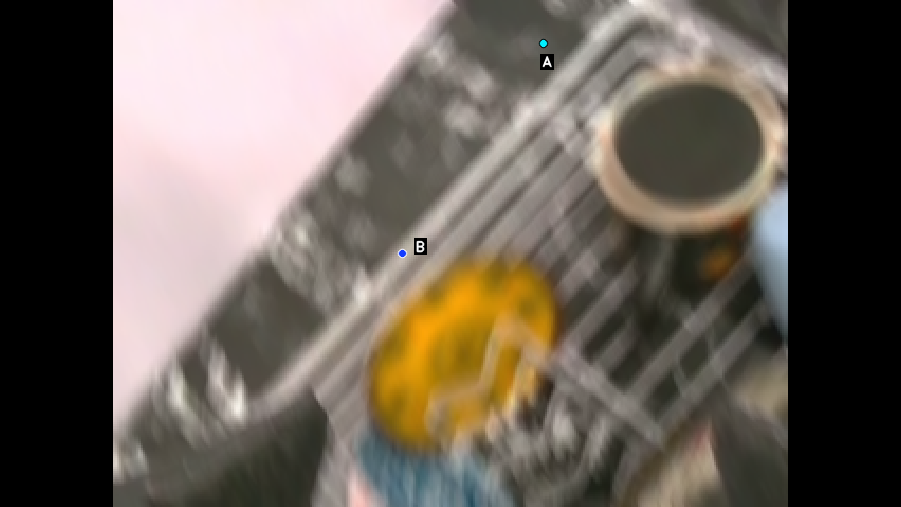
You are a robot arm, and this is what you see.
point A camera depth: 60 centimetres
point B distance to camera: 57 centimetres
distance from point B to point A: 22 centimetres
